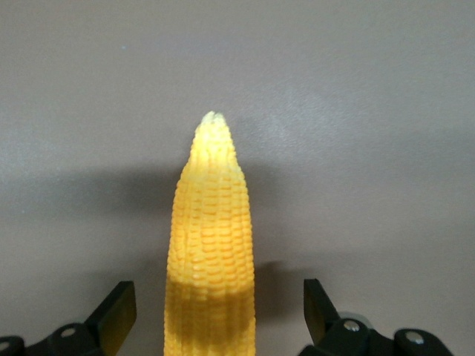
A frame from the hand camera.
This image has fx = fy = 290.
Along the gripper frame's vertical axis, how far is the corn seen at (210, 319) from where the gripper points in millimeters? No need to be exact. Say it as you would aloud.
two millimetres down

